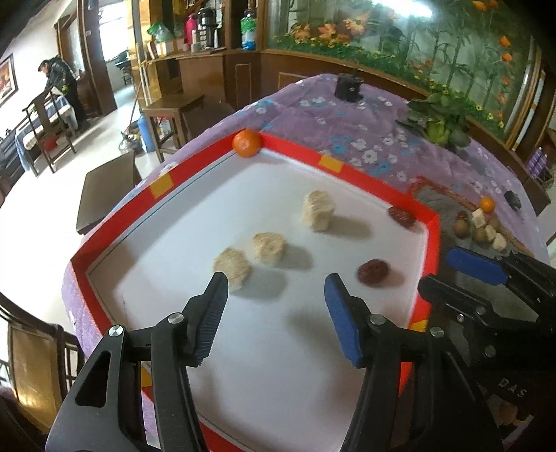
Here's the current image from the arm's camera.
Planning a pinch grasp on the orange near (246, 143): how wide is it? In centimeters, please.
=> 3.5
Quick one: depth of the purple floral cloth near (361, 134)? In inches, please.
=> 12.9
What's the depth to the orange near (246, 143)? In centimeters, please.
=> 24.5
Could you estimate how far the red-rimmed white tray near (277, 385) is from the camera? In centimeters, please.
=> 11.2
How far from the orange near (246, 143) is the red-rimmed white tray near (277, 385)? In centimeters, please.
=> 24.6
